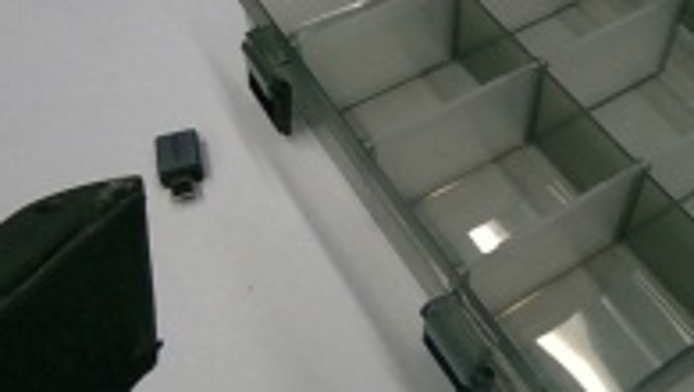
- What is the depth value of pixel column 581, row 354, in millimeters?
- 225 millimeters
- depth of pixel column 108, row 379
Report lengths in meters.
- 0.084 meters
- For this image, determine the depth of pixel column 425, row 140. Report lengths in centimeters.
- 23.7 centimeters
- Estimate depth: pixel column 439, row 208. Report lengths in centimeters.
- 25.8 centimeters
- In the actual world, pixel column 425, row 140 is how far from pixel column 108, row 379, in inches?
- 6.4 inches
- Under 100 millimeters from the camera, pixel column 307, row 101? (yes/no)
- no
